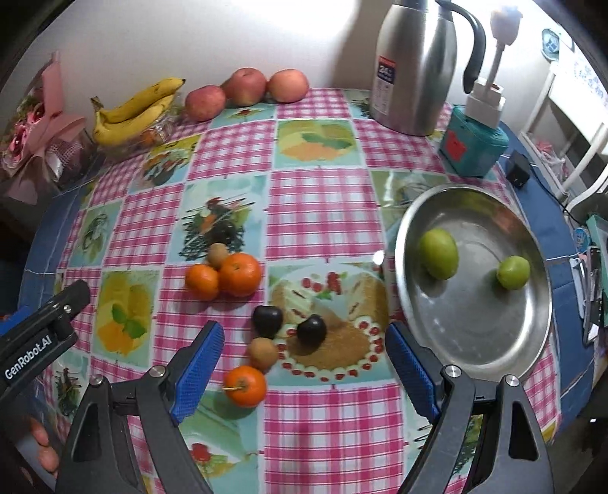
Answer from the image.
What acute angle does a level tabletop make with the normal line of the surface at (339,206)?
Around 90 degrees.

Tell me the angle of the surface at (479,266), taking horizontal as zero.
Around 1 degree.

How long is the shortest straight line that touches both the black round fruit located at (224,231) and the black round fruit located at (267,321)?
Around 0.08 m.

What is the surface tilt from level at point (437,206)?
Around 53 degrees.

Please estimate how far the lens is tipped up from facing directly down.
Around 26 degrees.

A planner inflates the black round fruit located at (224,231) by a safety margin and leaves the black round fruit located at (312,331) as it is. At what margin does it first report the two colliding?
Around 0.11 m.

